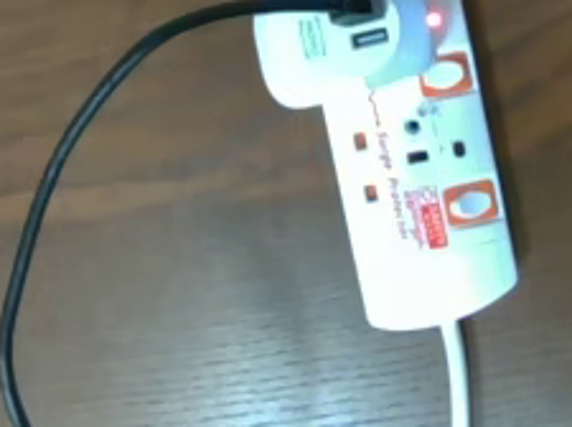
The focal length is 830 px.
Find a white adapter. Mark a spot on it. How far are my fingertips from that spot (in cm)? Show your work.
Where the fingertips would meet: at (298, 426), depth: about 9.5 cm
White adapter: at (385, 64), depth: about 32.3 cm
Ahead = object depth - fingertip depth = 32.3 - 9.5 = 22.8 cm
Right of the fingertips: about 3.3 cm
Down from the fingertips: about -5.8 cm
Distance = sqrt(ahead^2 + right^2 + down^2) = sqrt(22.8^2 + 3.3^2 + (-5.8)^2) = 23.8 cm
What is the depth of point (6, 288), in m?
0.424
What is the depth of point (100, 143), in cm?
41.0
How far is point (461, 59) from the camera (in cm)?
34.7
